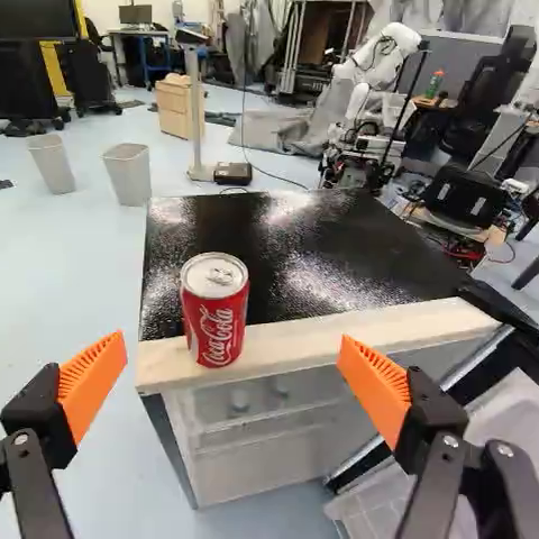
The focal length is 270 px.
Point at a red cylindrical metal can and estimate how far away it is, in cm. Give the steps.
Pixel: (216, 311)
Endpoints: (182, 309), (246, 309)
Size in the image = 246 - 182 = 64 px
True size ~ 5.8 cm
Depth = focal length * true size / size in the image = 270 * 5.8 / 64 = 24.5 cm
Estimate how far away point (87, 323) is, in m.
1.26
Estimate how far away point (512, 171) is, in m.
2.12
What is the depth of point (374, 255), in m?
0.42
